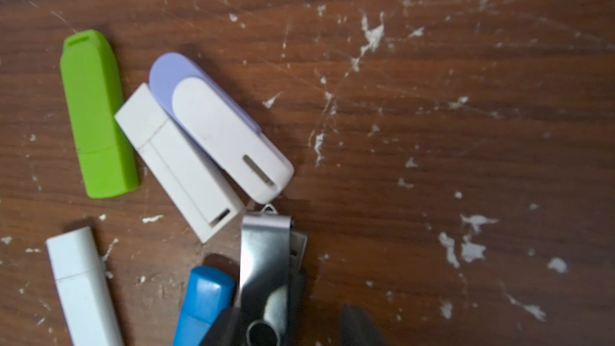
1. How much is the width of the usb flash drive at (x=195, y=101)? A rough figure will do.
Roughly 19 mm.
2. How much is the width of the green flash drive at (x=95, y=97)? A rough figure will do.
Roughly 20 mm.
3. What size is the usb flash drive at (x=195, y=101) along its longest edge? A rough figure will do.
My estimate is 63 mm.
